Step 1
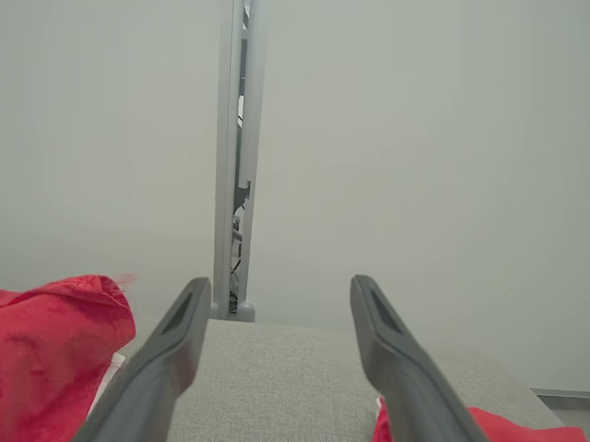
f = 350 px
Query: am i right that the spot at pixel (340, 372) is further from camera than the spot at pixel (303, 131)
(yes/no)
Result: No
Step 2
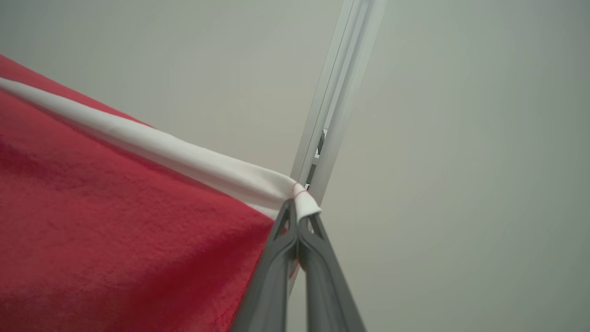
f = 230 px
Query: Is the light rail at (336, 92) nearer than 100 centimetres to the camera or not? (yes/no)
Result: Yes
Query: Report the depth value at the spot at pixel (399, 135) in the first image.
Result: 65.6 centimetres
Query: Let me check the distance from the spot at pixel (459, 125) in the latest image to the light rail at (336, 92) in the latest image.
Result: 22.8 centimetres
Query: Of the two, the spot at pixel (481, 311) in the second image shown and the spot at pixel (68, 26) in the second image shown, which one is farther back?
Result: The spot at pixel (68, 26) in the second image shown
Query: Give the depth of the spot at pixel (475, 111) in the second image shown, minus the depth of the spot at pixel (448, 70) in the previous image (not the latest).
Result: -23.9 centimetres
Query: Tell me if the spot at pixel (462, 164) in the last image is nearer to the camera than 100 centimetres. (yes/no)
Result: Yes
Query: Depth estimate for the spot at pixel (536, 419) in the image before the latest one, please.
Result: 33.0 centimetres
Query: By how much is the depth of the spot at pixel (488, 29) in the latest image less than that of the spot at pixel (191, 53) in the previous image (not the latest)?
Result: 22.3 centimetres
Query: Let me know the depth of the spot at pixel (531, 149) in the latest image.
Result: 38.0 centimetres
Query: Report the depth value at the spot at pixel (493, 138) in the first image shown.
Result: 66.6 centimetres
